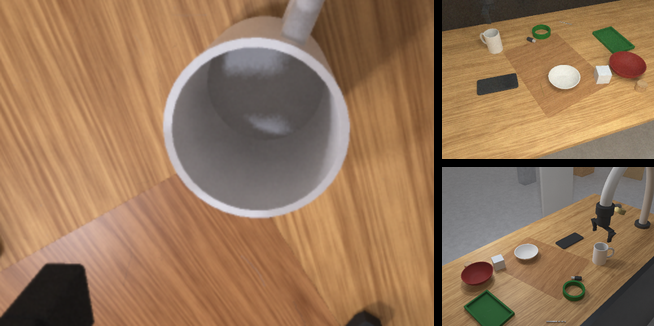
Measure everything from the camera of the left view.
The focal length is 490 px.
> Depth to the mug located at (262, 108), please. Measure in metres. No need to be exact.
Its depth is about 0.26 metres.
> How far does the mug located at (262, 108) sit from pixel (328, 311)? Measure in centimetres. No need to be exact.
The distance is about 14 centimetres.
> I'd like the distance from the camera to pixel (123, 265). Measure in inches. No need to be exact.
Roughly 12 inches.
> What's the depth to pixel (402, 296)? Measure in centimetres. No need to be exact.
It's 29 centimetres away.
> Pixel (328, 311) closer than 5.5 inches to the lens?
no
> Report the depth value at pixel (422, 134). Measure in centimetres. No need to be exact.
Roughly 26 centimetres.
